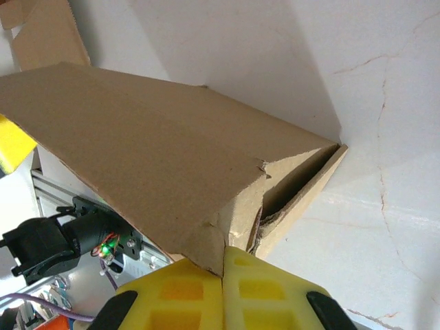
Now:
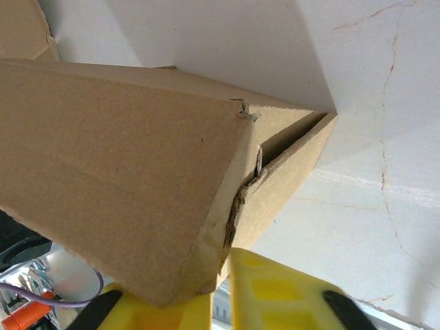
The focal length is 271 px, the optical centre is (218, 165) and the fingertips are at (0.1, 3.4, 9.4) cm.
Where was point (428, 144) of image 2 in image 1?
[419, 170]
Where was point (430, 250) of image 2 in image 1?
[429, 268]
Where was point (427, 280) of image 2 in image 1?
[429, 297]
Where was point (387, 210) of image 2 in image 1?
[387, 229]
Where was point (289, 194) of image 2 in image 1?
[298, 216]
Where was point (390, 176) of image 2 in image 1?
[388, 198]
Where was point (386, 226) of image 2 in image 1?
[387, 244]
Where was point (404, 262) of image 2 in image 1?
[407, 279]
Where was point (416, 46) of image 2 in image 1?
[401, 89]
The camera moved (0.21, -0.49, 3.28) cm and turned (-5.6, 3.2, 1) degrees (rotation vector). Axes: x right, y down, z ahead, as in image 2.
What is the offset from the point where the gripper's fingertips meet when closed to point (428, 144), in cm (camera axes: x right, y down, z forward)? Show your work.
In image 1: (419, 170)
Lens distortion: small
Corrected for the turn = (419, 170) rotated by (5.6, -3.2, -1) degrees = (397, 141)
Shift in x = 397 - 428 = -31 px
Pixels from centre = 397 - 218 = 179 px
Depth = (focal length * move right - pixels from centre * move ahead) / shift = (271 * 0.21 - 179 * 3.28) / (-31) = (56.91 - 587.12) / (-31) = -530.21 / (-31) = 17.1 cm
Right of the camera: about 13.4 cm
Down from the camera: about -1.3 cm
From the fingertips = (right, down, depth) - fingertips = (13.4, -1.3, 17.1) - (0.1, 3.4, 9.4) = (13.3, -4.7, 7.7) cm
Between the fingers? no
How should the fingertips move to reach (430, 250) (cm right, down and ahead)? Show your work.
In image 1: (429, 268)
Lens distortion: small
Corrected for the turn = (429, 268) rotated by (5.6, -3.2, -1) degrees = (401, 232)
Shift in x = 401 - 430 = -29 px
Pixels from centre = 401 - 218 = 183 px
Depth = (focal length * move right - pixels from centre * move ahead) / shift = (271 * 0.21 - 183 * 3.28) / (-29) = (56.91 - 600.24) / (-29) = -543.33 / (-29) = 18.7 cm
Right of the camera: about 14.8 cm
Down from the camera: about 6.0 cm
From the fingertips = (right, down, depth) - fingertips = (14.8, 6.0, 18.7) - (0.1, 3.4, 9.4) = (14.7, 2.6, 9.3) cm
Between the fingers? no
